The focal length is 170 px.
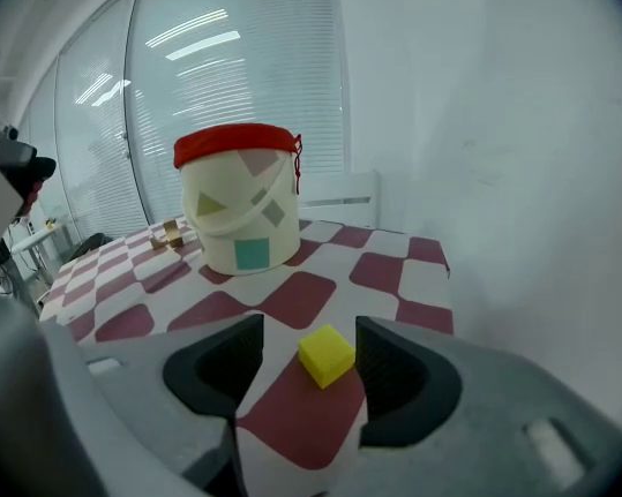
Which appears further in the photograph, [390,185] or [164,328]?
[390,185]

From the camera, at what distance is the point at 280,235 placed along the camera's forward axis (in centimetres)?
24.9

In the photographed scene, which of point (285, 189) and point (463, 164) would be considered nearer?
point (285, 189)

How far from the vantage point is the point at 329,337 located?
0.414 ft

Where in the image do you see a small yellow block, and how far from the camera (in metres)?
(327, 354), 0.114 metres

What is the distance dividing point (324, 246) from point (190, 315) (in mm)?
228

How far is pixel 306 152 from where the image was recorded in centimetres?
65.8

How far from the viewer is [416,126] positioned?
55.6 cm

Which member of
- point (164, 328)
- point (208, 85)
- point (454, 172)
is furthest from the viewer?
point (208, 85)

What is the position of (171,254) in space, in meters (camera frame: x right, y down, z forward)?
(-0.291, 0.017, 0.308)

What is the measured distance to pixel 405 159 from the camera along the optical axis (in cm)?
63.3

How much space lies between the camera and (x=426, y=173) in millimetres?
572

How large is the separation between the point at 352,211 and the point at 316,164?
0.253m

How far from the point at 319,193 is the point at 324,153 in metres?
0.174

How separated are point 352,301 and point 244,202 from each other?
0.173m

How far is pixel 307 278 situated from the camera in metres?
0.235

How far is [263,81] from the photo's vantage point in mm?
507

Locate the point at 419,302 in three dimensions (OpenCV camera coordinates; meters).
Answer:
(0.124, 0.064, 0.180)
